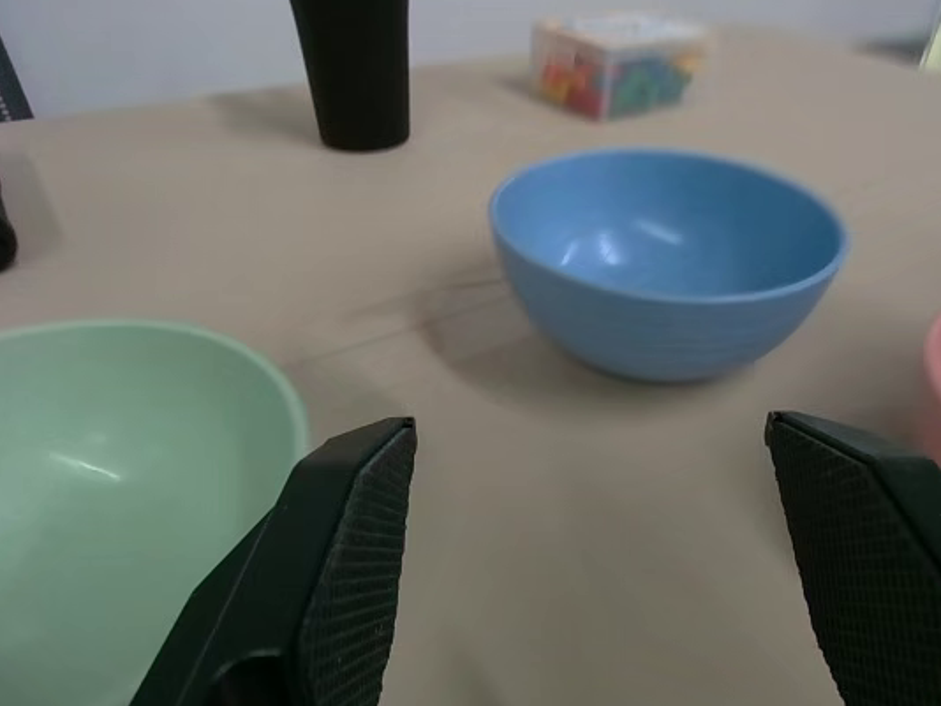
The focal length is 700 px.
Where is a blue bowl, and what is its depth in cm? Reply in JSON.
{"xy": [670, 259], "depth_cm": 31.6}
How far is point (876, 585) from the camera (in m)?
0.072
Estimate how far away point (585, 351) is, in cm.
24.9
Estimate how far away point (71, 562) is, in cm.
19.3
